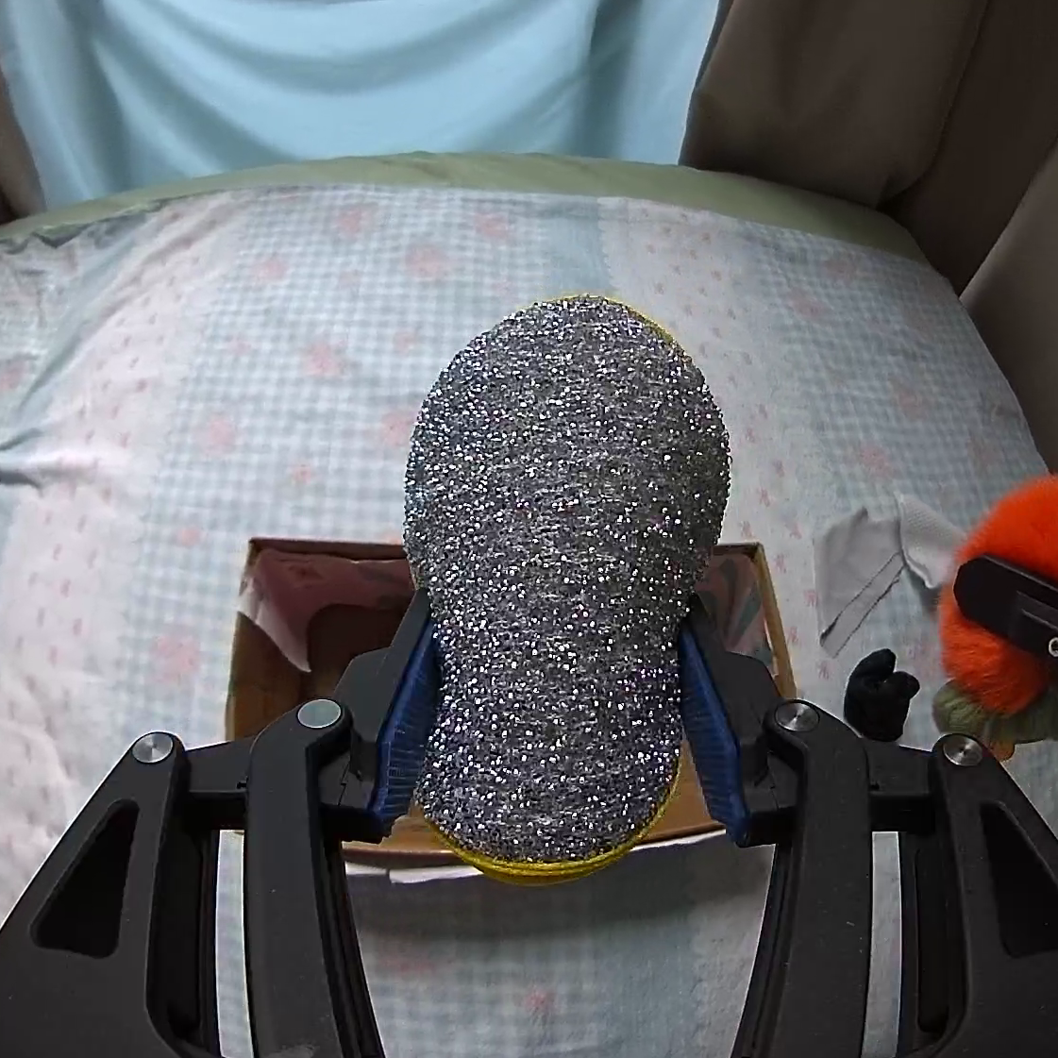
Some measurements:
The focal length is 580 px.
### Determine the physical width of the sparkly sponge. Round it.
5cm.

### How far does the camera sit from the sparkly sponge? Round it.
10cm.

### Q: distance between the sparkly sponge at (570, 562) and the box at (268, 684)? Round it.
28cm.

